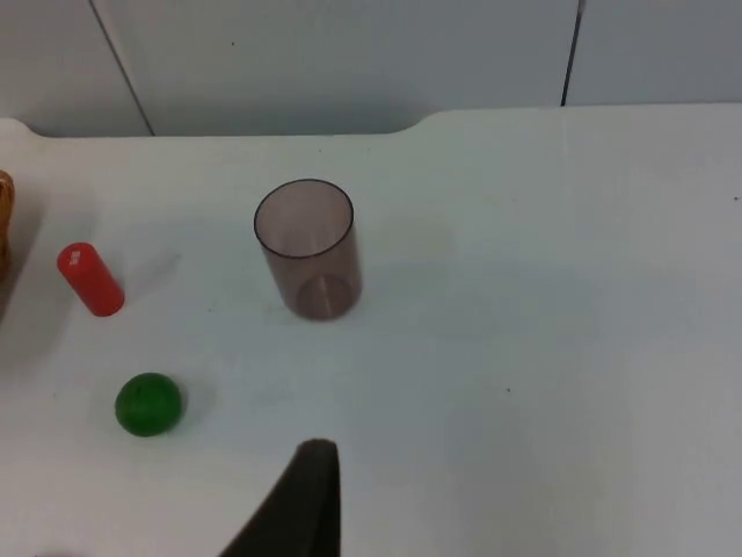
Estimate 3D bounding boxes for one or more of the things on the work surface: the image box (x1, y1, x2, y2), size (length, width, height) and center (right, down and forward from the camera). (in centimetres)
1. green ball: [115, 372, 183, 436], [4.2, 3.5, 4.0], [-15.2, 9.4, 49.8] cm
2. red cylinder: [57, 243, 125, 317], [2.9, 2.3, 6.5], [-21.5, 0.5, 55.5] cm
3. translucent brown cup: [254, 179, 362, 320], [7.1, 6.7, 10.0], [-4.2, -1.3, 52.7] cm

